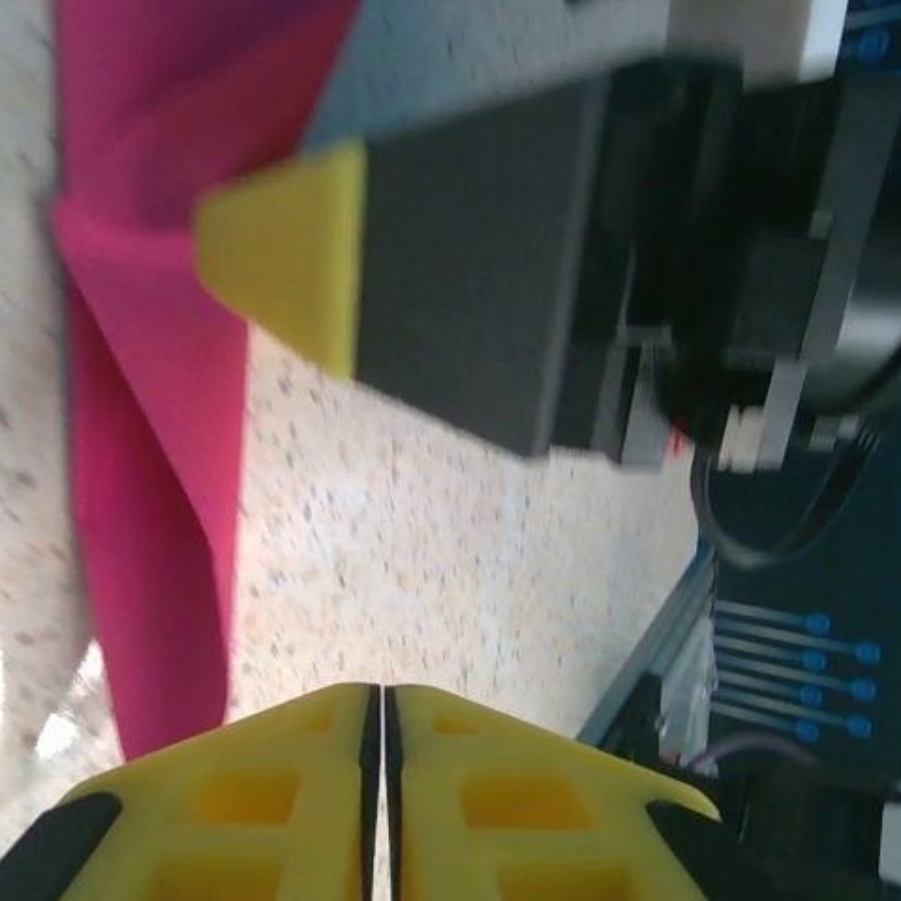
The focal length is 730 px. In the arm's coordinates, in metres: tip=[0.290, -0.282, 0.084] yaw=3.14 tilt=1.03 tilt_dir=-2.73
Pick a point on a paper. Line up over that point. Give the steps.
Paper: pixel (149, 545)
Spot straight below the gripper: (50, 606)
Error right in the picture ~ 0.019 m
Error up in the picture ~ 0.009 m
Picture right, in the arm's axes = (cos(yaw), sin(yaw)) = (cos(3.14), sin(3.14)) = (-1.000, 0.002)
Picture up, in the arm's axes = (-sin(yaw), cos(yaw)) = (-0.002, -1.000)
Move = error right * picture right + error up * picture up = 0.019 * (-1.000, 0.002) + 0.009 * (-0.002, -1.000) = (-0.019, -0.009) m
Goal = tip + move = (0.290, -0.282) + (-0.019, -0.009) = (0.271, -0.291) m
Distance to move = sqrt((-0.019)**2 + (-0.009)**2) = 0.021 m
Lined up before moving (within 0.02 m)? 0.021 >= 0.02, so no
